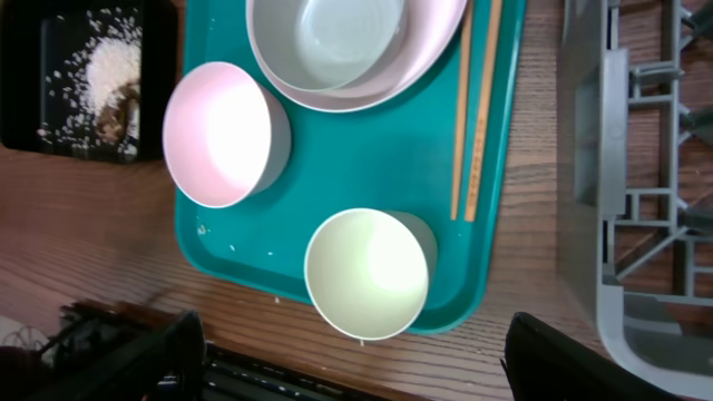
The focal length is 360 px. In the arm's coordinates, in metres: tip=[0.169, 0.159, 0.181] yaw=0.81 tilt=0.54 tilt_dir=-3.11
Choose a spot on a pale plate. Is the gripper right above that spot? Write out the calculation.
Pale plate: at (435, 26)
Spot straight below the gripper: (454, 231)
Gap right in the picture ≈ -0.014 m
Gap up in the picture ≈ 0.147 m
Picture right, in the arm's axes = (cos(yaw), sin(yaw)) = (cos(0.81), sin(0.81)) = (0.689, 0.724)
Picture up, in the arm's axes = (-sin(yaw), cos(yaw)) = (-0.724, 0.689)
Move = gap right * picture right + gap up * picture up = -0.014 * (0.689, 0.724) + 0.147 * (-0.724, 0.689) = (-0.116, 0.091) m
Target = tip + move = (0.169, 0.159) + (-0.116, 0.091) = (0.053, 0.250) m
Length of the move = sqrt((-0.116)^2 + 0.091^2) = 0.147 m
Lined up (within 0.02 m)? 0.147 >= 0.02, so no
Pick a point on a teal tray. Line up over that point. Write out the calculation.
Teal tray: at (372, 155)
Spot straight below the gripper: (454, 231)
Gap right in the picture ≈ -0.066 m
Gap up in the picture ≈ 0.057 m
Picture right, in the arm's axes = (cos(yaw), sin(yaw)) = (cos(0.81), sin(0.81)) = (0.689, 0.724)
Picture up, in the arm's axes = (-sin(yaw), cos(yaw)) = (-0.724, 0.689)
Move = gap right * picture right + gap up * picture up = -0.066 * (0.689, 0.724) + 0.057 * (-0.724, 0.689) = (-0.087, -0.009) m
Target = tip + move = (0.169, 0.159) + (-0.087, -0.009) = (0.082, 0.150) m
Length of the move = sqrt((-0.087)^2 + (-0.009)^2) = 0.087 m
Lined up already (within 0.02 m)? 0.087 >= 0.02, so no
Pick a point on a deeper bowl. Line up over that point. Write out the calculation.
Deeper bowl: at (226, 124)
Spot straight below the gripper: (454, 231)
Gap right in the picture ≈ -0.209 m
Gap up in the picture ≈ 0.089 m
Picture right, in the arm's axes = (cos(yaw), sin(yaw)) = (cos(0.81), sin(0.81)) = (0.689, 0.724)
Picture up, in the arm's axes = (-sin(yaw), cos(yaw)) = (-0.724, 0.689)
Move = gap right * picture right + gap up * picture up = -0.209 * (0.689, 0.724) + 0.089 * (-0.724, 0.689) = (-0.208, -0.090) m
Target = tip + move = (0.169, 0.159) + (-0.208, -0.090) = (-0.039, 0.069) m
Length of the move = sqrt((-0.208)^2 + (-0.090)^2) = 0.227 m
Lined up already (within 0.02 m)? 0.227 >= 0.02, so no
